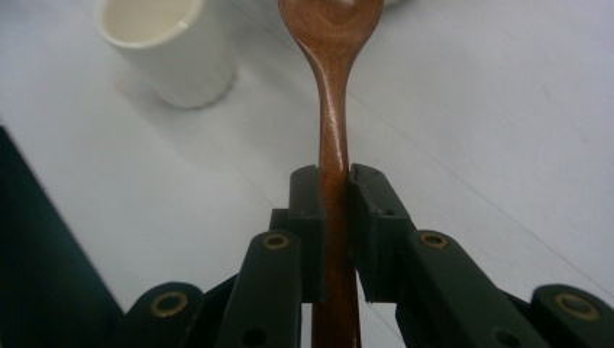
> Is it the spot at column 203, row 180 or the small white cup located at column 168, row 45 that's farther from the camera?
the spot at column 203, row 180
> Tell me if the spot at column 116, row 170 is nearer to the camera than 9.3 cm. Return a boolean.
false
> Estimate depth: the spot at column 436, row 150.
20.0 cm
> From this vantage point, how far off is the spot at column 436, row 141?
20.2 cm
> Check whether the spot at column 536, row 199 lies at a greater depth than the spot at column 81, row 97. Return a boolean.
false
> Give me the range from the camera to the spot at column 501, row 137.
19.9 cm
